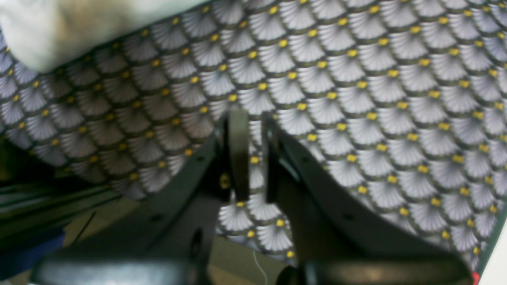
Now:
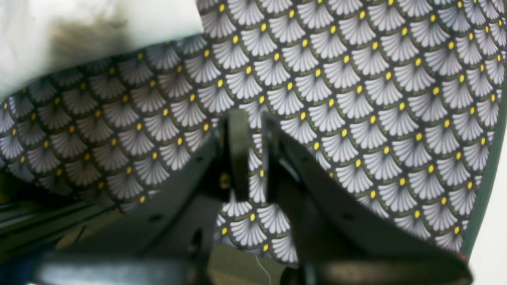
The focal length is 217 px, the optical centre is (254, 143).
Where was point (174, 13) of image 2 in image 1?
out of view
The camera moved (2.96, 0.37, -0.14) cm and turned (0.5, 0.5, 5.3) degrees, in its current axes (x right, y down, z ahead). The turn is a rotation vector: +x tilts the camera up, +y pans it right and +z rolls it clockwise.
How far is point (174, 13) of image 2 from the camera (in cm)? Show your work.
Same point in image 1: out of view, so can't triangulate
Estimated depth ~ 16.0 cm
